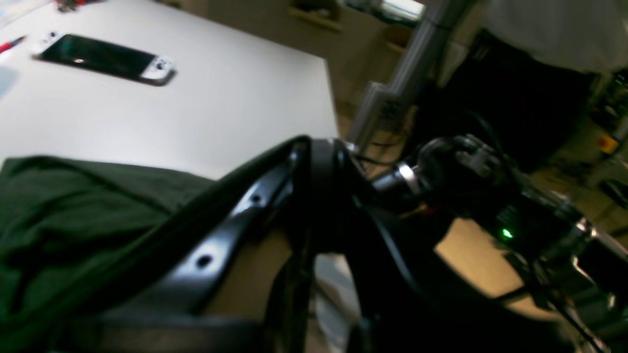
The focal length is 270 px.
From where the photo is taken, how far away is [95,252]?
25.0 centimetres

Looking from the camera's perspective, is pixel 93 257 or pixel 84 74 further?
pixel 84 74

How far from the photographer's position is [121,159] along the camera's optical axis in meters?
0.352

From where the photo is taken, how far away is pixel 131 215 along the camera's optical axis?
0.279 m

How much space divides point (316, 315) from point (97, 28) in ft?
2.468

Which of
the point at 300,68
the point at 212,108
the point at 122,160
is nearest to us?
the point at 122,160

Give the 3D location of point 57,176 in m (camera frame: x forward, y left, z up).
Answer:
(0.279, 0.278, 0.003)

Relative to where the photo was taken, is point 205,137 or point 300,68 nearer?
point 205,137

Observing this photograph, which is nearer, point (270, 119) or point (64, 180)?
point (64, 180)

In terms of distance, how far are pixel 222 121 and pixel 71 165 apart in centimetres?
23.3

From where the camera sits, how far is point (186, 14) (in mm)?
822

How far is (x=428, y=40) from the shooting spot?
0.642 metres

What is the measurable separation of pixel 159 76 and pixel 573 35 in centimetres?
77.6

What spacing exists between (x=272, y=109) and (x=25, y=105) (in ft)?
1.233

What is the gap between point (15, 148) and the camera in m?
0.313

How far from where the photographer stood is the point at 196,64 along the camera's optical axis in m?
0.609

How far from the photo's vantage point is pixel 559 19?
18.58 inches

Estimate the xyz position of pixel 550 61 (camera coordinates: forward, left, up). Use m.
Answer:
(0.508, -0.447, 0.228)

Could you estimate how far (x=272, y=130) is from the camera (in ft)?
1.680

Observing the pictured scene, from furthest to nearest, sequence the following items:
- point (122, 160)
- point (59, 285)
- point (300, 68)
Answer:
point (300, 68), point (122, 160), point (59, 285)

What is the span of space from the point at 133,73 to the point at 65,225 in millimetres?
362

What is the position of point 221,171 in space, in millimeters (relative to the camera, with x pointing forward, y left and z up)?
(394, 144, 12)

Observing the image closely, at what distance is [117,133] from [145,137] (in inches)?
1.44
